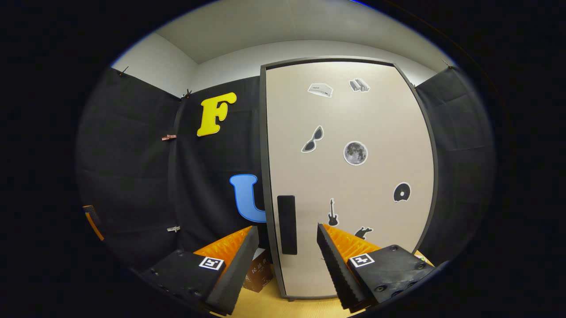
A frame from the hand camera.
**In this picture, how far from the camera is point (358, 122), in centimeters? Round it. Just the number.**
24

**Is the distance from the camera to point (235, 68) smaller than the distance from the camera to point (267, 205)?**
No

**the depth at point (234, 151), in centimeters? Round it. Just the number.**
79

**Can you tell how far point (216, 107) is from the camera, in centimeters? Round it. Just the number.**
85

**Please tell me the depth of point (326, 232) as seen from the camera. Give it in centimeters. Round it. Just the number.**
11

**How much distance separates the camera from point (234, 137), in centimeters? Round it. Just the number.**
80

